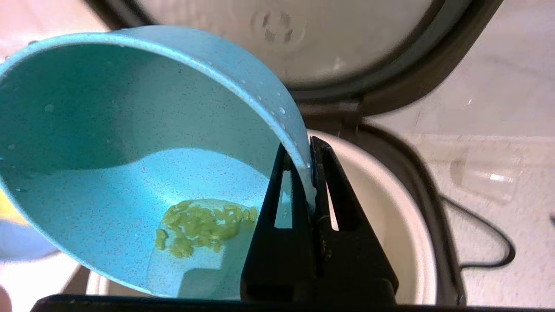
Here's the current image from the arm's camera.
Let me know the depth of the bowl near (130, 130).
(A) 152 mm (B) 32 mm (C) 14 mm (D) 69 mm
(A) 152 mm
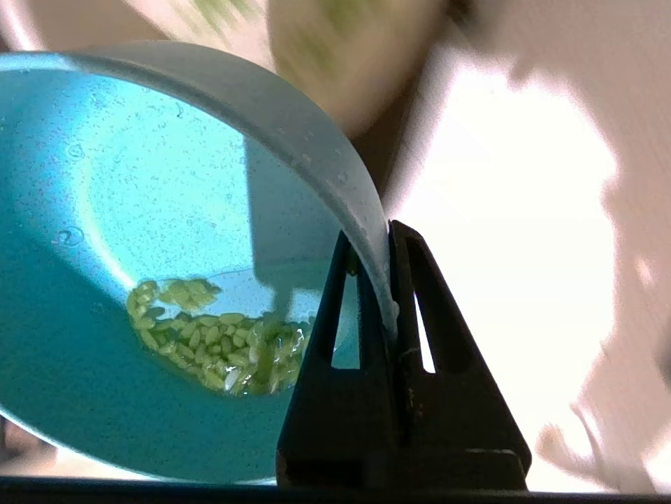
Let me know the depth of the teal bowl near (63, 231).
(A) 72 mm (B) 35 mm (C) 149 mm (D) 17 mm
(C) 149 mm
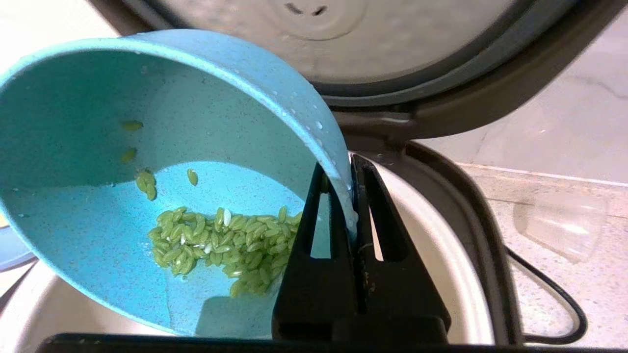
Let me know the depth of the spot at pixel (447, 118).
(A) 323 mm (B) 70 mm (C) 116 mm (D) 194 mm
(D) 194 mm
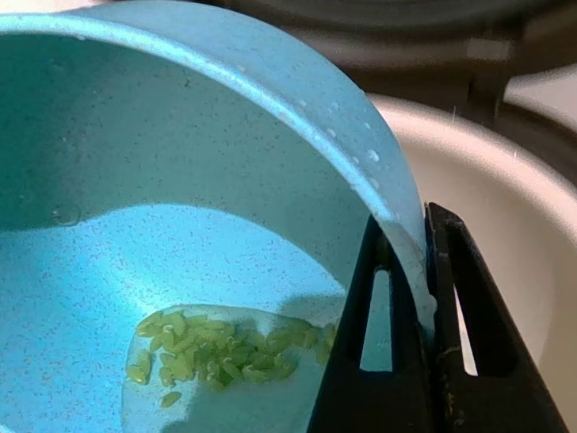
Let me know the depth of the spot at pixel (89, 229).
(A) 40 mm (B) 83 mm (C) 353 mm (D) 171 mm
(D) 171 mm
